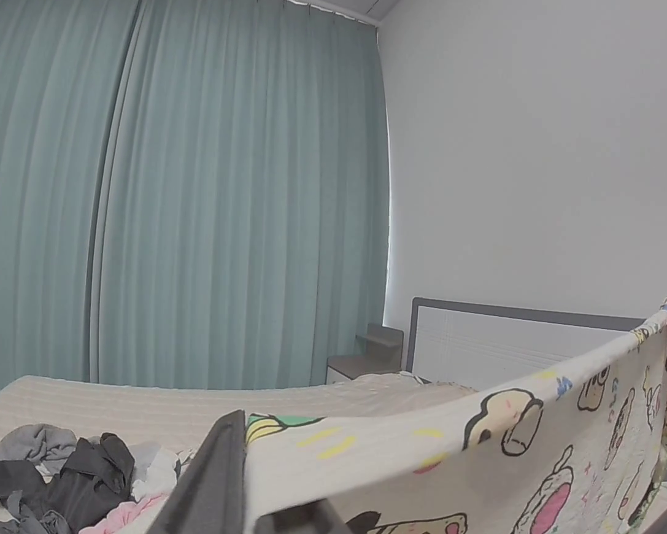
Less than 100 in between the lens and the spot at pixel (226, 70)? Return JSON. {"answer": true}
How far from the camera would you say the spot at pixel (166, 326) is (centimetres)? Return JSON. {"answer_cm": 146.0}
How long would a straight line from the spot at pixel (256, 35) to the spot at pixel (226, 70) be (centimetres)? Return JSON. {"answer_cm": 36.7}
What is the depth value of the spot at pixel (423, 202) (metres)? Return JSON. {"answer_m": 1.847}
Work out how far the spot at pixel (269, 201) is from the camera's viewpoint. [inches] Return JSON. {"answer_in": 68.3}
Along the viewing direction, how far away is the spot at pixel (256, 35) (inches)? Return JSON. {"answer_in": 67.7}
